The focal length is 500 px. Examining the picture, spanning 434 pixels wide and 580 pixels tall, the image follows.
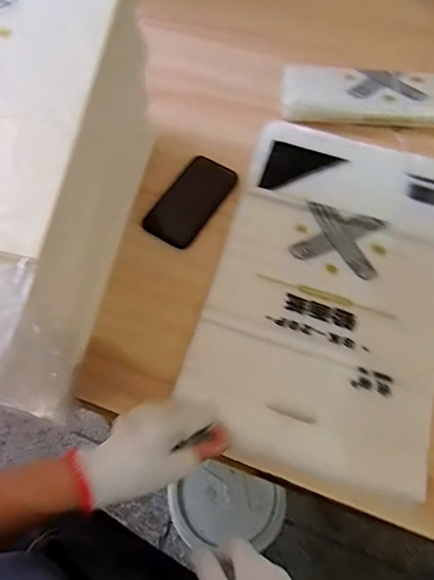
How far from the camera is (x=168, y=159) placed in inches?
28.74

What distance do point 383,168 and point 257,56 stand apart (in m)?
0.379

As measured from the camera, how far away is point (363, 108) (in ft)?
2.462

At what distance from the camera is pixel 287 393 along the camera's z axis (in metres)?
0.597

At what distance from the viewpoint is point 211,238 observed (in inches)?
26.76

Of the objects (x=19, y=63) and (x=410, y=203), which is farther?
(x=410, y=203)

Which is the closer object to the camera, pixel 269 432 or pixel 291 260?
pixel 269 432

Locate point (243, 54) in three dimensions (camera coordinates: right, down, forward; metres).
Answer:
(0.049, -0.447, 0.938)

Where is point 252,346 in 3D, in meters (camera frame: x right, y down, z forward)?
(0.041, 0.068, 0.617)

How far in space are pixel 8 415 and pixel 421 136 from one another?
116.1 cm

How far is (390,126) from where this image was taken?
0.772m

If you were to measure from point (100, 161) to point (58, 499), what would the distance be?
32.4 centimetres

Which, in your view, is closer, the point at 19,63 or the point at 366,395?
the point at 19,63

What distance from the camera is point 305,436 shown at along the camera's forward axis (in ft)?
1.898

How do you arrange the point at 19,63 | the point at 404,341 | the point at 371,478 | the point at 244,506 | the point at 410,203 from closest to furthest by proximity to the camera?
the point at 19,63 → the point at 371,478 → the point at 404,341 → the point at 410,203 → the point at 244,506

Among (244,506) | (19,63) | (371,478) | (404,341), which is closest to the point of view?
(19,63)

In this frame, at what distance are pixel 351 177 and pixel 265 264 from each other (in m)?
0.186

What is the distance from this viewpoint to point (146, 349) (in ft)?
1.971

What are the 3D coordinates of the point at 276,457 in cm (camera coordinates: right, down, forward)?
(6.3, 18.3, 56.4)

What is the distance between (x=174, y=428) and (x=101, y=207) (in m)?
0.249

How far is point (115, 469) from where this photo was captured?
0.433 meters

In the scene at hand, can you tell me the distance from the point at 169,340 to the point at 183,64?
51.3 cm

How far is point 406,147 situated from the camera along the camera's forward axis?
0.765 m
